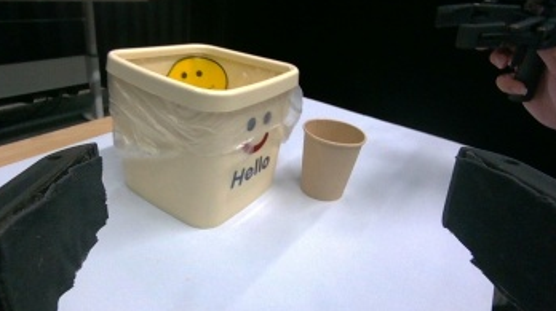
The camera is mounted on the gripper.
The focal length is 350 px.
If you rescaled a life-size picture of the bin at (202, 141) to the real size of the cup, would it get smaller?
yes
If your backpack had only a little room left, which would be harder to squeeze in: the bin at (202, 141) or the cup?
the bin
